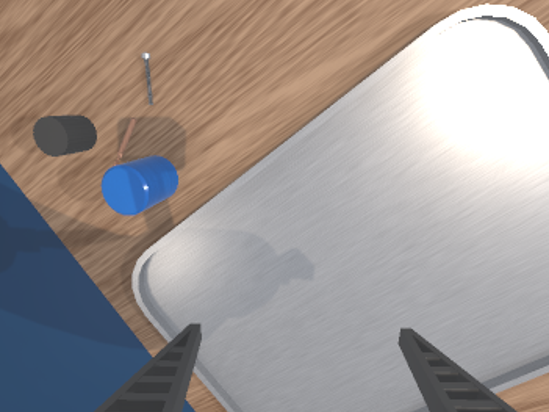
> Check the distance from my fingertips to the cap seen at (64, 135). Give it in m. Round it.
0.18m
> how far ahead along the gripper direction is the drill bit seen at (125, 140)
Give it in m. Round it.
0.14m
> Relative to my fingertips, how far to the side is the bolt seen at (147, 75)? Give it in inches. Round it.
3in left
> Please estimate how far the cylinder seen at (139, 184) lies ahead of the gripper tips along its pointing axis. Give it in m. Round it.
0.10m
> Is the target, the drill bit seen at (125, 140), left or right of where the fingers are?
Left
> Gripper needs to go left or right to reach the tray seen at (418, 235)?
Right
